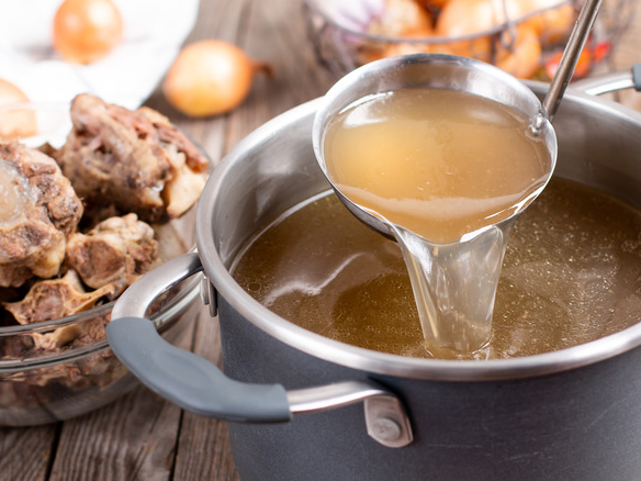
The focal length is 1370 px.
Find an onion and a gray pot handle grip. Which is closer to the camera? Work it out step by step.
Onion: at (210, 78), depth ≈ 91.4 cm
Gray pot handle grip: at (223, 389), depth ≈ 51.4 cm
Comparison: 51.4 < 91.4
Answer: gray pot handle grip
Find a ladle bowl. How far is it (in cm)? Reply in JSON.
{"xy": [426, 78], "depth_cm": 67.8}
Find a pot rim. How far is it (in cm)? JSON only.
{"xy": [460, 367], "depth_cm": 51.4}
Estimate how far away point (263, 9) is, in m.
1.082
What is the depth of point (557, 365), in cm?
51.6
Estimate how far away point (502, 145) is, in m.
0.650
